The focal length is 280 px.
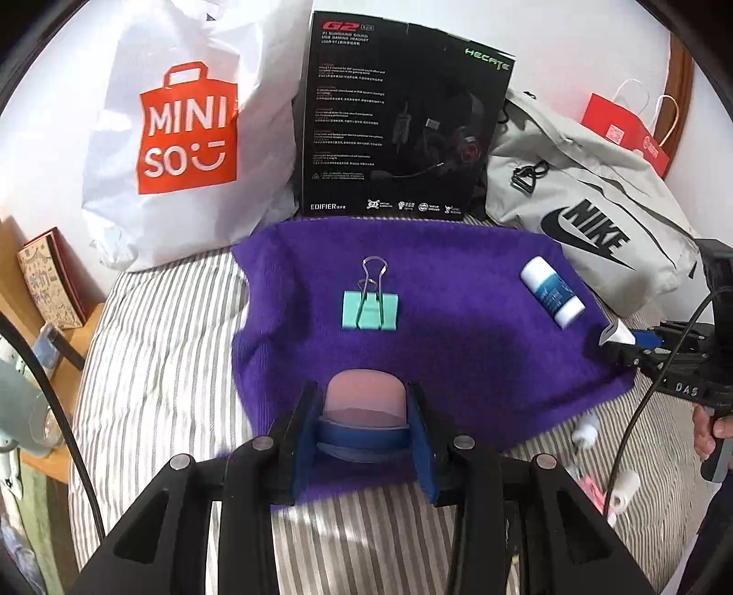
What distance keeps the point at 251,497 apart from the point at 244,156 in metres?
0.220

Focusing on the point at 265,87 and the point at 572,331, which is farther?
the point at 572,331

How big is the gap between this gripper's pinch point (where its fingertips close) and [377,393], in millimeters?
25

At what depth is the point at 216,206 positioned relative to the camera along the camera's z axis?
20.1 cm

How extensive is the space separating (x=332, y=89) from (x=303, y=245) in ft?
0.502

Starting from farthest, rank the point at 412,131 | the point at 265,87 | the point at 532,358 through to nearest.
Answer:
1. the point at 412,131
2. the point at 532,358
3. the point at 265,87

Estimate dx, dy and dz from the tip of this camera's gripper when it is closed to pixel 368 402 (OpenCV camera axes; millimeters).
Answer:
(2, -2, -26)

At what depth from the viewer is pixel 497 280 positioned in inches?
10.71

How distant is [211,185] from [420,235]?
19.6 cm

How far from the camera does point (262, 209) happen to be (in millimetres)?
248

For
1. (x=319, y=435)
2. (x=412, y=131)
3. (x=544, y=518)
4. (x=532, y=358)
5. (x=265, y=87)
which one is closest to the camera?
(x=544, y=518)

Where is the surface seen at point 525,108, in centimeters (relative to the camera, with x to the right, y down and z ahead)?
(18.5, -23.7, 21.1)

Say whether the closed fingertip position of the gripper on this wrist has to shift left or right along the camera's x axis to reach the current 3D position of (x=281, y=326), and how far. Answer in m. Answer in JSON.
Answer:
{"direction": "left", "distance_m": 0.052}

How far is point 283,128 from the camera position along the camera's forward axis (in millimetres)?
199

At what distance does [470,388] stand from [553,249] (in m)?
0.223

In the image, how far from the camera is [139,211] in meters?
0.171

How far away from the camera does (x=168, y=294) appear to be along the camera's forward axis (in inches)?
8.71

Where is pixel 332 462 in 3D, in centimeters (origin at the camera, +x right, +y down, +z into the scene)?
(-1.8, 8.7, 15.2)

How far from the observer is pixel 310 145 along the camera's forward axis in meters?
0.237

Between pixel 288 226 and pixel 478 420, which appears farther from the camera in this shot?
pixel 288 226

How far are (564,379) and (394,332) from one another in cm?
16.7

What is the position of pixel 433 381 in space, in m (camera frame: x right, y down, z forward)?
(0.051, 0.046, 0.195)

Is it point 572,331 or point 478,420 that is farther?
point 572,331

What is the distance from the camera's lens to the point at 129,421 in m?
0.148

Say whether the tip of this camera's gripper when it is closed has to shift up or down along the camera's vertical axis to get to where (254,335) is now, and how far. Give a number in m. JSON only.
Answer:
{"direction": "up", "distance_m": 0.024}

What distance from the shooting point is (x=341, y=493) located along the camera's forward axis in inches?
5.62

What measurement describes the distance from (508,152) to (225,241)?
34.2 centimetres
